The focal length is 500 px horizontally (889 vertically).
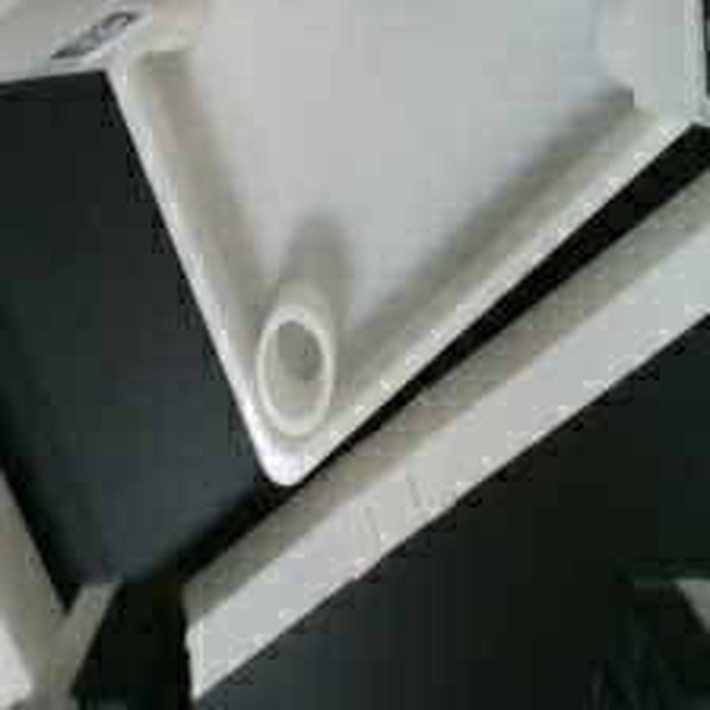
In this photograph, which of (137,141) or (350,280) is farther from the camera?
(350,280)

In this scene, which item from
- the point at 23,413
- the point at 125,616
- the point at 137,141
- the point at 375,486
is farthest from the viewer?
the point at 23,413

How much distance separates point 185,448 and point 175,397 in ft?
0.05

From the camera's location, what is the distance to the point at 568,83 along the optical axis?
213mm

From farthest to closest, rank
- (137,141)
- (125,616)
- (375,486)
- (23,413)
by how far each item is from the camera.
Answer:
1. (23,413)
2. (375,486)
3. (137,141)
4. (125,616)

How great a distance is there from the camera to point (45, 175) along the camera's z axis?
226 mm

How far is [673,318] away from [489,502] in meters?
0.09

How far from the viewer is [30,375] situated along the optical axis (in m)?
0.24

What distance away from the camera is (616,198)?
0.22m

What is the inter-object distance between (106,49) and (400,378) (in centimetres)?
12.7

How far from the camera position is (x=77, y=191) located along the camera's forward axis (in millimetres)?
227

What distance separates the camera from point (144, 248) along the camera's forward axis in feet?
0.76

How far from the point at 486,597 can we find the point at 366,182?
13.9 centimetres

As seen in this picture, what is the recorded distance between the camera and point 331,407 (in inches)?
8.77

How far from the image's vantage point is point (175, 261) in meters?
0.23

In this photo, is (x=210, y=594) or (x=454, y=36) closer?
(x=454, y=36)

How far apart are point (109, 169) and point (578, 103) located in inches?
8.13

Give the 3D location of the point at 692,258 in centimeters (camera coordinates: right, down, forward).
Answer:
(13.2, -2.0, 20.0)

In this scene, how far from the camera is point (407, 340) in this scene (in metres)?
0.22

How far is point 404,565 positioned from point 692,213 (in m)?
0.16

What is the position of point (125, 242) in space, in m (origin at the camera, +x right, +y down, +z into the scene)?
(-0.108, -0.028, 0.232)

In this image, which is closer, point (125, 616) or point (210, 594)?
point (125, 616)

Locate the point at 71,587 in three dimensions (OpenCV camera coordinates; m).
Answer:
(-0.153, 0.071, 0.266)
